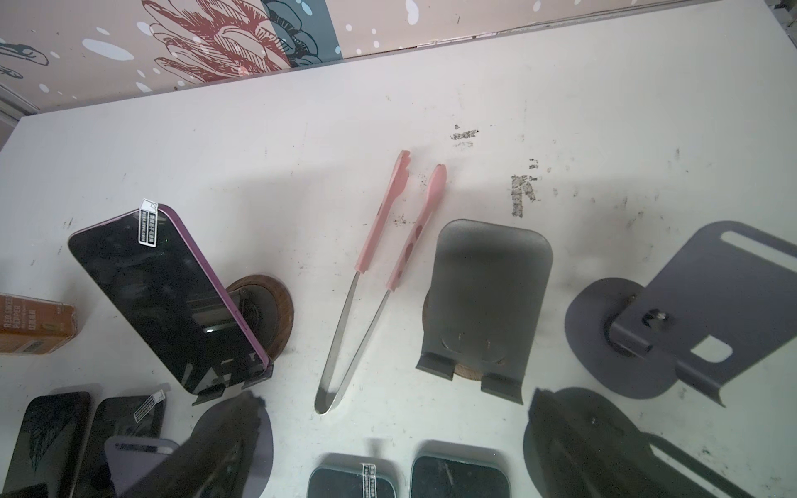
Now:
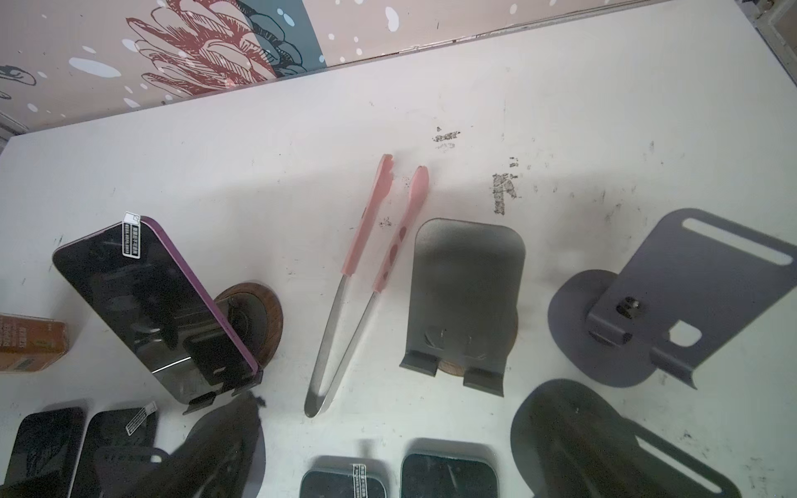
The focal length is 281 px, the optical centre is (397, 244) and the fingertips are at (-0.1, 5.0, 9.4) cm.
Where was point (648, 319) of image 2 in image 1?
[675, 332]
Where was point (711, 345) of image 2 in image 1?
[742, 363]
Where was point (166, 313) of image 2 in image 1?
[179, 303]
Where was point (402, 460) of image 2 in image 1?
[412, 461]
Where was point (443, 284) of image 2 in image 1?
[463, 287]
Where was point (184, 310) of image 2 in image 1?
[196, 300]
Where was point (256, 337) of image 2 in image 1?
[267, 330]
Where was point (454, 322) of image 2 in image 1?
[473, 326]
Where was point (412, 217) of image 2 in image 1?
[428, 216]
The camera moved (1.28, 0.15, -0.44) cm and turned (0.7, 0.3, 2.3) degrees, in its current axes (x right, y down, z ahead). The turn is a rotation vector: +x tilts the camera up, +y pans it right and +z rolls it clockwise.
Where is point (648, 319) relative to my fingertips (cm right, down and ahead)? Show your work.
Match in image 1: (675, 332)
Lens distortion: small
Corrected for the turn = (675, 332) rotated by (-0.7, -0.3, -2.3) degrees = (676, 324)
Shift in x = 676 − 648 = 28 px
Pixels from centre = 676 − 397 = 279 px
Depth = (focal length × move right − pixels from centre × move ahead) ÷ shift = (281 × 1.28 − 279 × (-0.44)) ÷ 28 = (359.68 − (-122.76)) ÷ 28 = 482.44 ÷ 28 = 17.2 cm
Right of the camera ≈ 15.5 cm
Down from the camera ≈ 4.3 cm
From the fingertips = (right, down, depth) − fingertips = (15.5, 4.3, 17.2) − (-0.1, 5.0, 9.4) = (15.6, -0.7, 7.8) cm
Between the fingers? no
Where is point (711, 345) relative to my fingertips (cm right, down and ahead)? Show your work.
Match in image 1: (742, 363)
Lens distortion: small
Corrected for the turn = (742, 363) rotated by (-0.7, -0.3, -2.3) degrees = (745, 352)
Shift in x = 745 − 711 = 34 px
Pixels from centre = 745 − 397 = 348 px
Depth = (focal length × move right − pixels from centre × move ahead) ÷ shift = (281 × 1.28 − 348 × (-0.44)) ÷ 34 = (359.68 − (-153.12)) ÷ 34 = 512.8 ÷ 34 = 15.1 cm
Right of the camera ≈ 17.0 cm
Down from the camera ≈ 5.1 cm
From the fingertips = (right, down, depth) − fingertips = (17.0, 5.1, 15.1) − (-0.1, 5.0, 9.4) = (17.1, 0.1, 5.7) cm
Between the fingers? no
